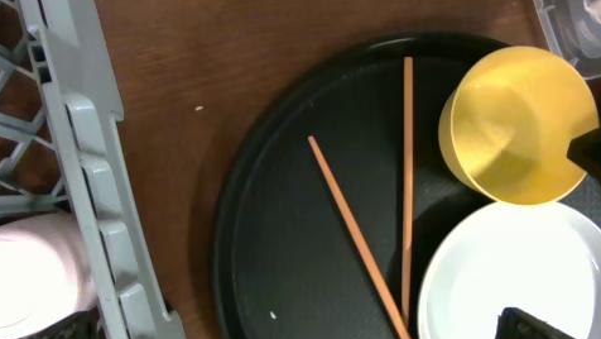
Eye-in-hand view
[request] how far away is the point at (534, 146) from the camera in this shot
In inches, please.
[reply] 13.8 in
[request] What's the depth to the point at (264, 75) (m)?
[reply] 0.335 m
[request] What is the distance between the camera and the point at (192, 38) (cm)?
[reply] 33.0 cm
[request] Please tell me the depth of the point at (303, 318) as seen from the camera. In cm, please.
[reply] 32.2 cm
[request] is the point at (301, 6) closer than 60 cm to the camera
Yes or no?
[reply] Yes
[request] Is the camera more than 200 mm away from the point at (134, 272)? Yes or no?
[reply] Yes
